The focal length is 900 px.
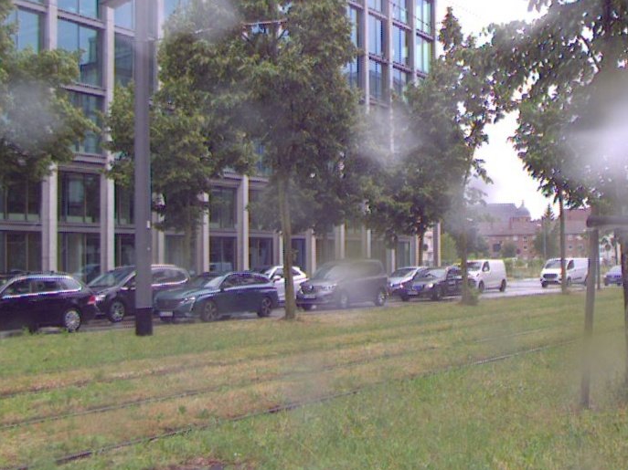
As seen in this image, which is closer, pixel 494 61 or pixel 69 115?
pixel 494 61

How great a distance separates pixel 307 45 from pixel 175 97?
15.4 metres

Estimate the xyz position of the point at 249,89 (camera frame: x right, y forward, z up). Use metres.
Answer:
(-1.44, 20.24, 3.12)

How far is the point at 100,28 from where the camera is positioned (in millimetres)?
48485

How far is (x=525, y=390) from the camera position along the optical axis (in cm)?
874

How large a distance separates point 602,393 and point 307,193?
36356 millimetres

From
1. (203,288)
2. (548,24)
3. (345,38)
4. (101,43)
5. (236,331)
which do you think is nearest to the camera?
(548,24)

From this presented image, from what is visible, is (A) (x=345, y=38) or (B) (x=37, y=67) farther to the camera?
(B) (x=37, y=67)

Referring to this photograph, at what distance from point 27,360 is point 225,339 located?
418 cm

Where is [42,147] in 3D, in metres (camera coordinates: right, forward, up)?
(-9.13, 30.88, 2.85)

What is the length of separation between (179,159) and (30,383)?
82.8ft

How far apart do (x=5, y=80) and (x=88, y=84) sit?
18113mm

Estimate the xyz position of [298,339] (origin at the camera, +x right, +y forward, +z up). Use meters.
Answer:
(-0.24, 14.98, -1.68)

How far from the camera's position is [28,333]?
16.5 meters

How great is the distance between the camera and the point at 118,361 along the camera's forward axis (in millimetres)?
12348

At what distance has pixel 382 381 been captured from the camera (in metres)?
9.86

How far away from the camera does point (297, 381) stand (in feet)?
32.5

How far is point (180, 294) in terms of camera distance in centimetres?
2595

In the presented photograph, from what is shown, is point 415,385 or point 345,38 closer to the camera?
point 415,385

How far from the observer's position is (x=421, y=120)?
99.6 ft

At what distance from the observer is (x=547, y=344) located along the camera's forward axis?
13708mm

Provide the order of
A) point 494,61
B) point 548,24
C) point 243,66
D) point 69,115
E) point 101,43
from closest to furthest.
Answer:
point 548,24 → point 494,61 → point 243,66 → point 69,115 → point 101,43

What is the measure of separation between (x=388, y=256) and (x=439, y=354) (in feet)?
198
